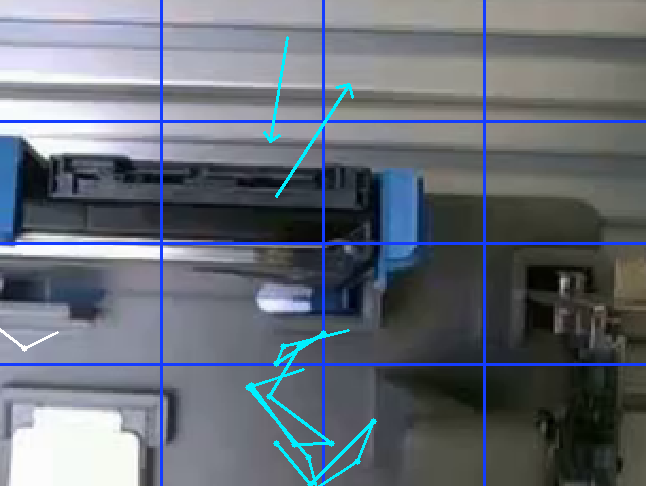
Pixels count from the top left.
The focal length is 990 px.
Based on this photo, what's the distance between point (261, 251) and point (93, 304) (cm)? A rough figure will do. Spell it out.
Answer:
fifteen centimetres
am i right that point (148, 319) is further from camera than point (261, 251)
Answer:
yes
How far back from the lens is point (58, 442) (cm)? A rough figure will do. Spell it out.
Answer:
thirty-one centimetres
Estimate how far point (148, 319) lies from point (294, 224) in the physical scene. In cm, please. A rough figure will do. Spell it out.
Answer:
sixteen centimetres
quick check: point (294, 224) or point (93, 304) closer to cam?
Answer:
point (294, 224)
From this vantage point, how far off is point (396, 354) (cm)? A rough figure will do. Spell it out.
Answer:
thirty-three centimetres
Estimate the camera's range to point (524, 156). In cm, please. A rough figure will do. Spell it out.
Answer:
thirty-five centimetres
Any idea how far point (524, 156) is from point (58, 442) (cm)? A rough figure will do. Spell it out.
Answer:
eighteen centimetres
